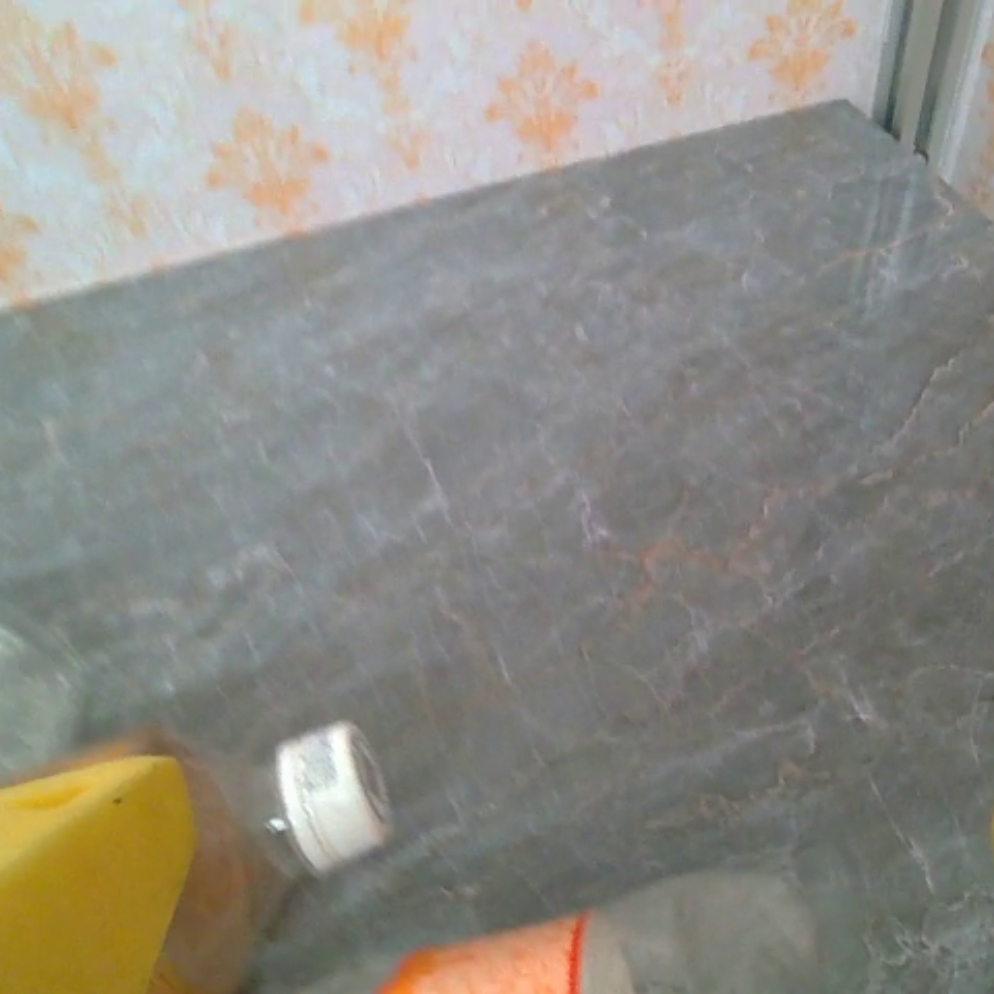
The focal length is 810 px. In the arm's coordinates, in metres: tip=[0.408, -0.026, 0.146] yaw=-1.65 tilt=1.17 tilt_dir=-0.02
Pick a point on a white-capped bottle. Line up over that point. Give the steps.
White-capped bottle: pixel (324, 796)
Where the gripper would land: (646, 940)
Gap right in the picture ≈ -0.071 m
Gap up in the picture ≈ 0.032 m
Picture right, in the arm's axes = (cos(yaw), sin(yaw)) = (cos(-1.65), sin(-1.65)) = (-0.079, -0.997)
Picture up, in the arm's axes = (-sin(yaw), cos(yaw)) = (0.997, -0.079)
Move = gap right × picture right + gap up × picture up = -0.071 × (-0.079, -0.997) + 0.032 × (0.997, -0.079) = (0.038, 0.068) m
Target = tip + move = (0.408, -0.026) + (0.038, 0.068) = (0.446, 0.042) m
Distance to move = √(0.038² + 0.068²) = 0.078 m
Lined up already (within 0.02 m)? 0.078 ≥ 0.02, so no
